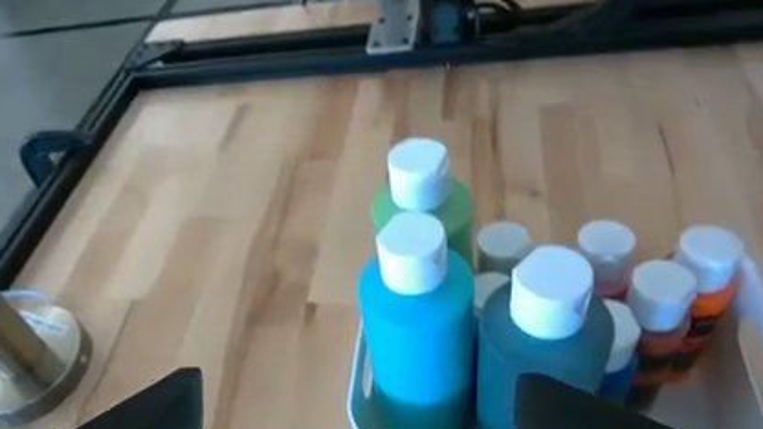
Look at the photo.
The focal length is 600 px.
[request] Explaining to a person looking back at the camera: is the teal bottle at 547,325 on their right or left relative to the green bottle at 424,191?
(1) left
(2) right
[reply] (1)
[request] Which side of the frame, left or right, would you cut away to lose the teal bottle at 547,325 while keeping the green bottle at 424,191?
(1) right
(2) left
[reply] (1)
